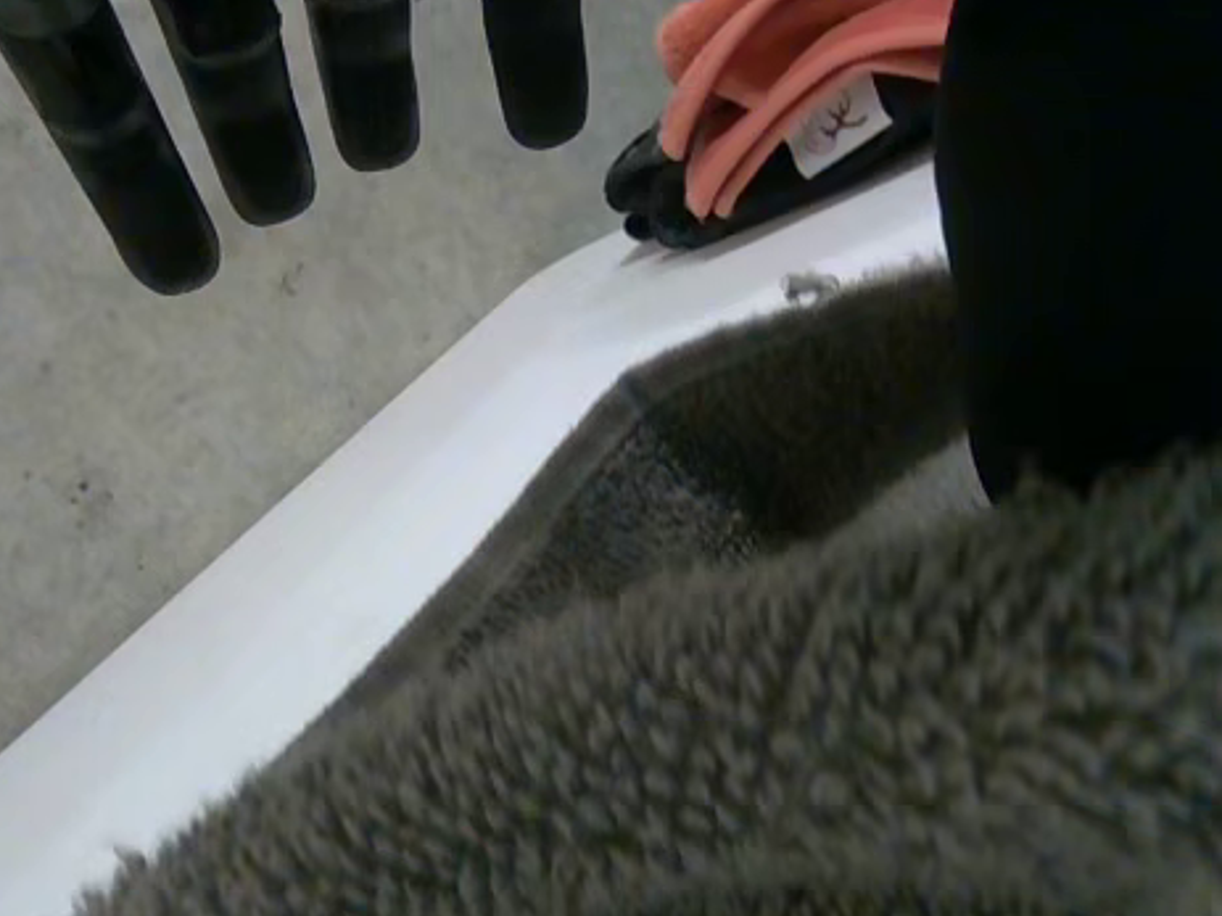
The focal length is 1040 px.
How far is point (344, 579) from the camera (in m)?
0.406
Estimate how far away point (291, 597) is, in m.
0.427
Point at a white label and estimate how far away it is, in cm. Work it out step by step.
Location: (848, 120)
Opposite edges: (793, 156), (878, 99)
Size in pixels = √((878 − 793)² + (156 − 99)²) = 102 px
Physical size ≈ 4.5 cm
Distance from the camera = focal length × physical size / size in pixels = 1040 × 4.5 / 102 = 45.9 cm
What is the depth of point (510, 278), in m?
0.862
